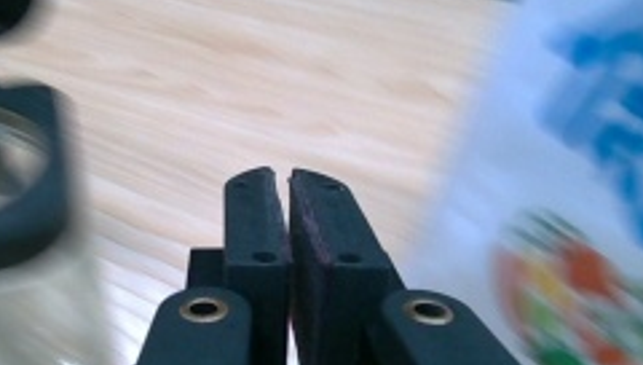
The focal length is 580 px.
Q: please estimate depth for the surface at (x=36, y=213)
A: 12.9 cm
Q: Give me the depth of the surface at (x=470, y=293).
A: 17.3 cm
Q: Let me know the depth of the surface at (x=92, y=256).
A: 22.8 cm
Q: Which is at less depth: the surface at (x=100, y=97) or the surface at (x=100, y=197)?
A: the surface at (x=100, y=197)
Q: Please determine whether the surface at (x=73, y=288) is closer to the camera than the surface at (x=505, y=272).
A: no
